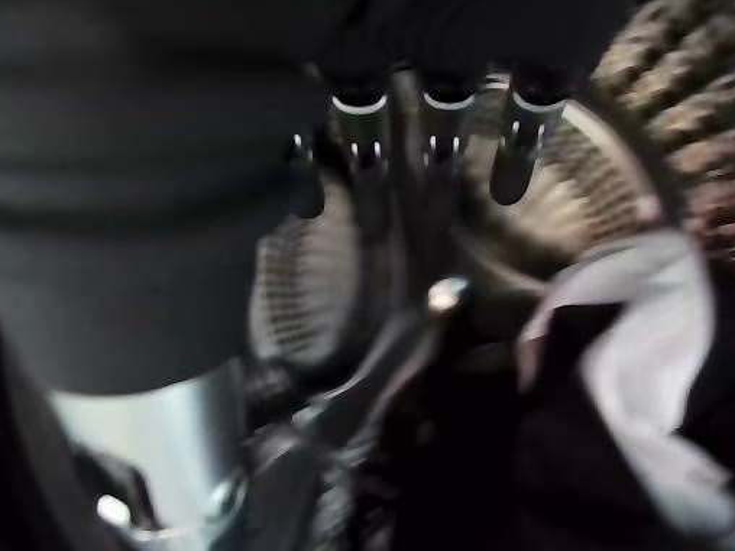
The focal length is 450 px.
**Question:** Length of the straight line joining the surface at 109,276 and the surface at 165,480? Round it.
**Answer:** 5 cm.

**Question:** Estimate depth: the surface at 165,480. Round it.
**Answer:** 9 cm.

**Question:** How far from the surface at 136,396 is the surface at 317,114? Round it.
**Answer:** 6 cm.

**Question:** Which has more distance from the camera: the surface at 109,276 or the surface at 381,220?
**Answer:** The surface at 381,220.

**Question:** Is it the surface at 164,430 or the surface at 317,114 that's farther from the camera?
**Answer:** The surface at 164,430.

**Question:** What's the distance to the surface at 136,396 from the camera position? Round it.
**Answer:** 8 cm.

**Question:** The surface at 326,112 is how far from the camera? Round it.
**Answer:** 6 cm.

